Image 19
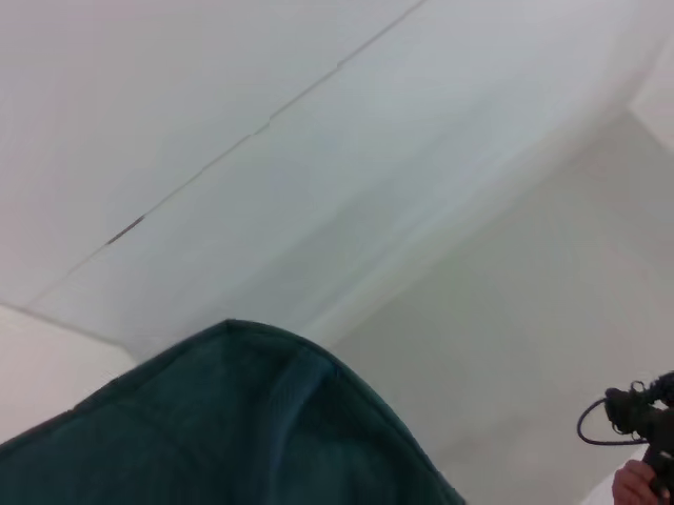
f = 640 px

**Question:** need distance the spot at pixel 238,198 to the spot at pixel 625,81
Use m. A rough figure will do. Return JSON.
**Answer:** {"estimate_m": 0.92}

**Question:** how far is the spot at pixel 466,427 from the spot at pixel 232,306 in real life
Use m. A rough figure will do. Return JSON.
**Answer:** {"estimate_m": 0.72}

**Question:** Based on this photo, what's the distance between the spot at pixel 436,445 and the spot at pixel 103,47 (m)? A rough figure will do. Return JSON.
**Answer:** {"estimate_m": 1.18}

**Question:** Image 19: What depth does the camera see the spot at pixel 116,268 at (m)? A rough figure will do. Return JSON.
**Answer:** {"estimate_m": 0.65}

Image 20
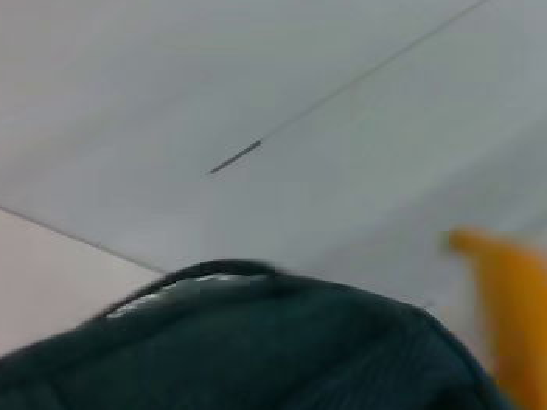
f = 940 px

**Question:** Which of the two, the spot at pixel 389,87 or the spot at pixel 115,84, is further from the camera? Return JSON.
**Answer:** {"estimate": "spot at pixel 389,87"}

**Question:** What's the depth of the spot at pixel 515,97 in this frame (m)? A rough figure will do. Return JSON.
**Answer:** {"estimate_m": 0.79}

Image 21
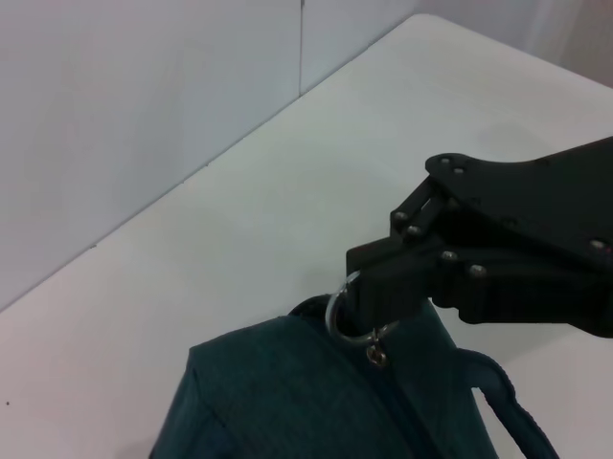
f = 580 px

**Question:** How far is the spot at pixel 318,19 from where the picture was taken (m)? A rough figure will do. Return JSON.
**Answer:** {"estimate_m": 0.56}

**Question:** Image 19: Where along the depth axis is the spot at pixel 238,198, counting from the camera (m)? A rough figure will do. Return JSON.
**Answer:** {"estimate_m": 0.69}

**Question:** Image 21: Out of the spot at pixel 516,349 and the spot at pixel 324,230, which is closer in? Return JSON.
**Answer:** {"estimate": "spot at pixel 516,349"}

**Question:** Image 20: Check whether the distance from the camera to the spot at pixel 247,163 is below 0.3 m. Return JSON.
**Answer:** {"estimate": false}

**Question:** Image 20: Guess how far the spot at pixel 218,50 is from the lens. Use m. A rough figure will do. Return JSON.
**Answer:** {"estimate_m": 0.54}

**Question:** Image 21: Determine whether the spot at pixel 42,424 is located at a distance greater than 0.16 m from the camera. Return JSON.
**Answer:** {"estimate": true}

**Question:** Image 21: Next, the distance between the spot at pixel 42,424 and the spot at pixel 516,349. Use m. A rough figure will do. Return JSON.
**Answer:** {"estimate_m": 0.33}

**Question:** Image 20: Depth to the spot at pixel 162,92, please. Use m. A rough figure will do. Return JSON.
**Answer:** {"estimate_m": 0.56}

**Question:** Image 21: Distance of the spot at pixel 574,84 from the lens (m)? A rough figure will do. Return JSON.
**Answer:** {"estimate_m": 0.64}

